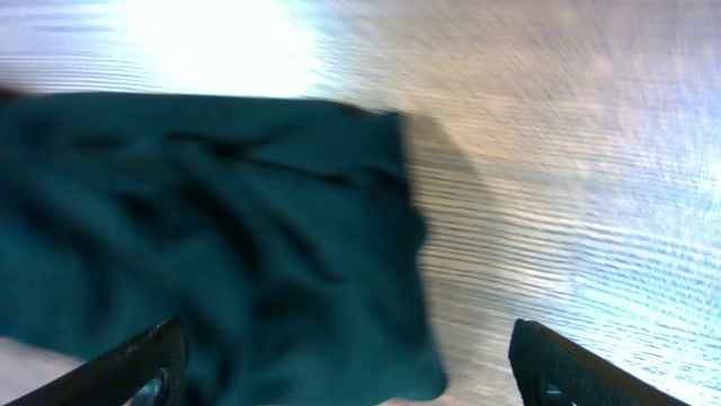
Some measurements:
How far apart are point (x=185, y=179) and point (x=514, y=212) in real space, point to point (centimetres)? 15.9
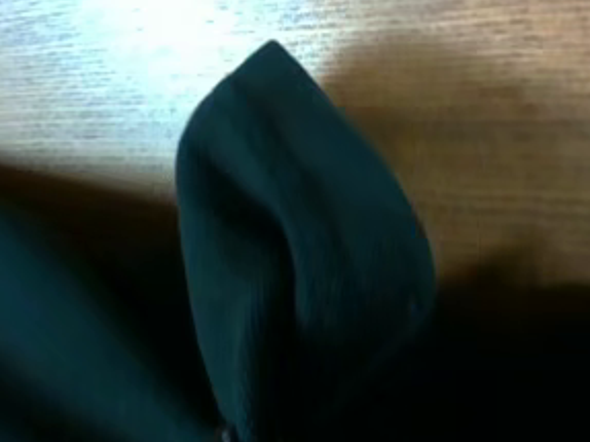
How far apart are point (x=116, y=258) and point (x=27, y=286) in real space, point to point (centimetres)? 3.4
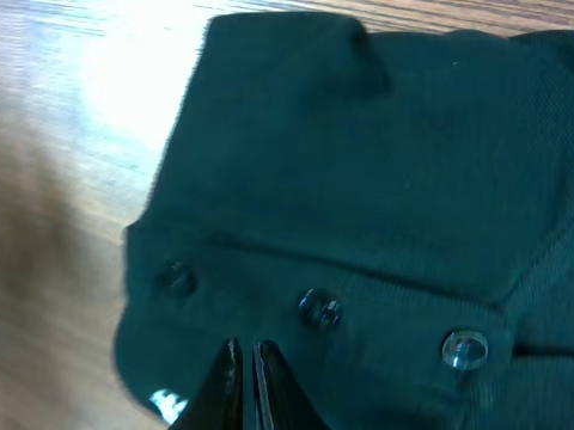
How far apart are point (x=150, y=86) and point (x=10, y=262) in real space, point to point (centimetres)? 14.5
